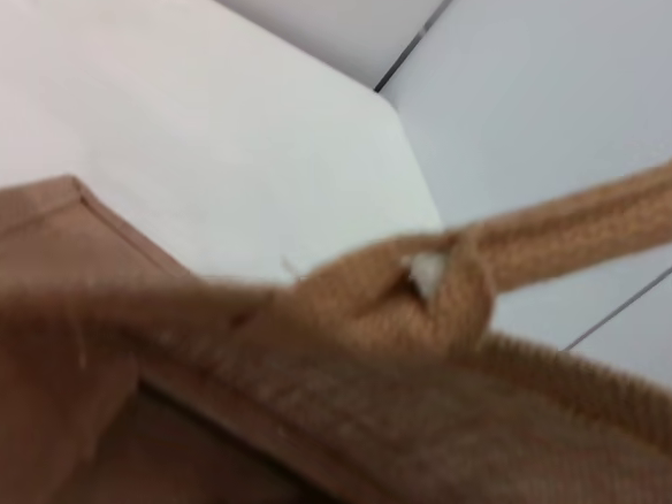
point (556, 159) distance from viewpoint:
57.3 centimetres
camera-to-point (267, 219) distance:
45.7 centimetres
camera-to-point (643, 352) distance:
45.7 centimetres
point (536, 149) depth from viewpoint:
59.7 centimetres
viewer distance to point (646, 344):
45.6 centimetres
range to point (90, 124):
40.6 centimetres
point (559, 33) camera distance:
60.3 centimetres
